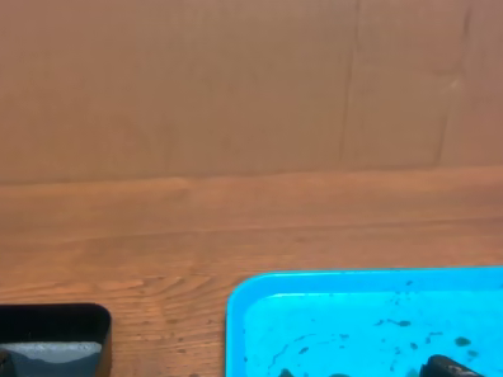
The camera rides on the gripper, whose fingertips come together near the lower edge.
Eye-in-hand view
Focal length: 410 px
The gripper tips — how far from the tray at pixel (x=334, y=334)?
9.9in
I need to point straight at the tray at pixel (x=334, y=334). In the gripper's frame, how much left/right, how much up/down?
right: 3.6in, then down: 5.7in
